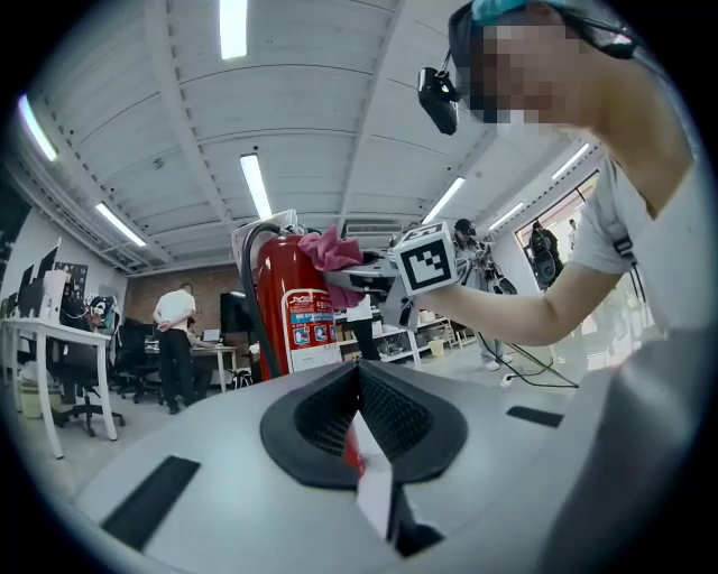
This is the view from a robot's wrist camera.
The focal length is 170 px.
(1) Does pixel (x=458, y=141) lie farther from the camera than the extinguisher at (x=295, y=318)? Answer yes or no.
Solution: Yes
(2) Report the depth value at pixel (x=471, y=159). Give it in m.
Solution: 2.09 m
(3) Report the depth value at pixel (x=309, y=197). Give it in m.
Solution: 2.61 m
(4) Which object has the greater depth, pixel (x=312, y=221) or pixel (x=412, y=268)?
Solution: Pixel (x=312, y=221)
